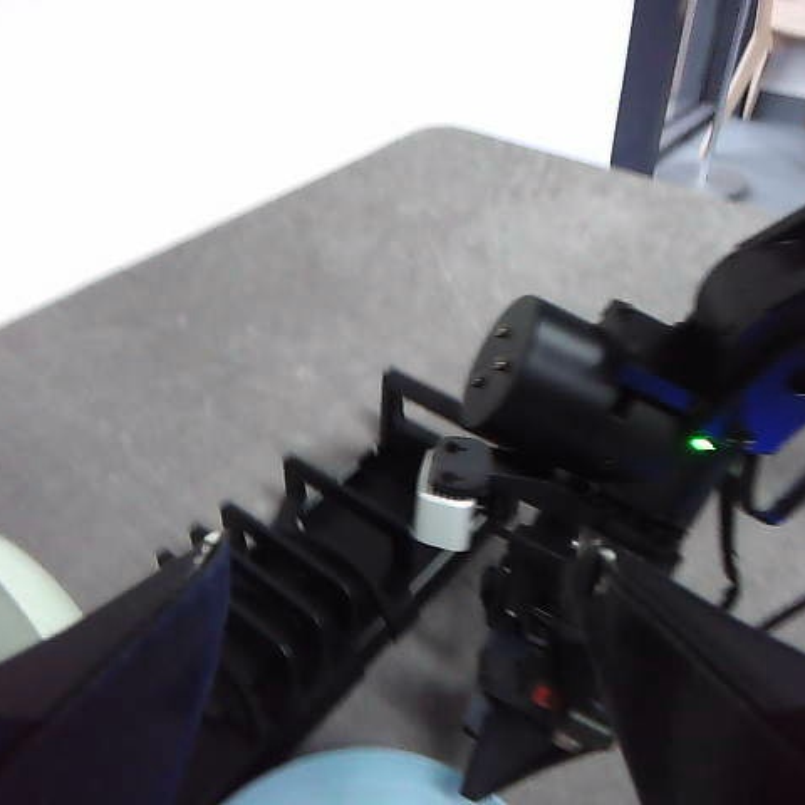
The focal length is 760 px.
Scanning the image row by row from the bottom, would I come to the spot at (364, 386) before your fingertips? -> No
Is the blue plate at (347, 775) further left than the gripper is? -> Yes
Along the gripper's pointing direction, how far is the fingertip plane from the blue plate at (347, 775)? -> About 0.201 m
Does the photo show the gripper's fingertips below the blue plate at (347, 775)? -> No
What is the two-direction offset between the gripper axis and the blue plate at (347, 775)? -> Left: 0.030 m and down: 0.251 m
